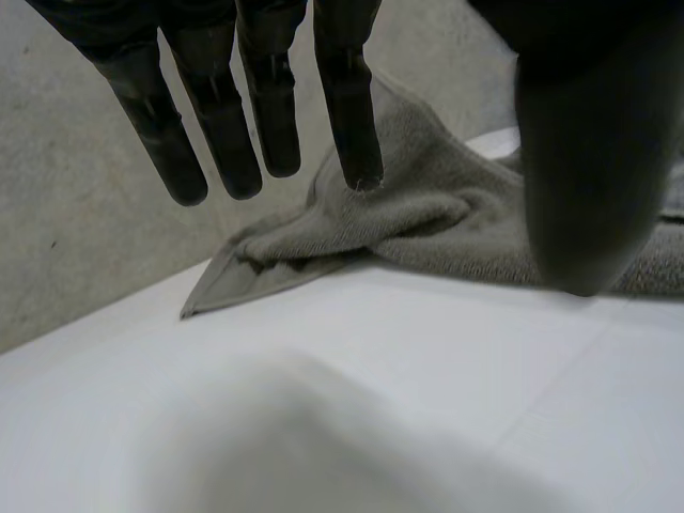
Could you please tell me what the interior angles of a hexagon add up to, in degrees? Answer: The interior angles of a hexagon add up to 720 degrees.
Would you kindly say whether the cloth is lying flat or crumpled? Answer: Crumpled
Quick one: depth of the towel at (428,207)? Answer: Depth: 33.9 centimeters.
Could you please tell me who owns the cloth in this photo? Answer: The photo can't show who owns the cloth.
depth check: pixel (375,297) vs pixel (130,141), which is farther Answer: Pixel (130,141) is more distant.
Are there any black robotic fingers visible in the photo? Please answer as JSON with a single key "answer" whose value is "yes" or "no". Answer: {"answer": "yes"}
